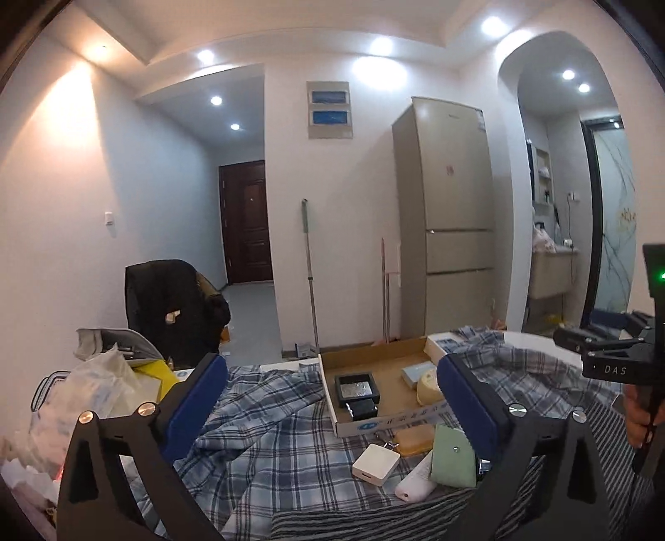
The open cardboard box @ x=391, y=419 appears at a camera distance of 12.9 inches.
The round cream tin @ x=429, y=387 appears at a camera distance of 14.0 inches.
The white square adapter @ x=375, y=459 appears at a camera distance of 10.2 inches.
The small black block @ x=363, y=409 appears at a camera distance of 13.6 inches.
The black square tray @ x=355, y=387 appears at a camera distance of 16.9 inches.
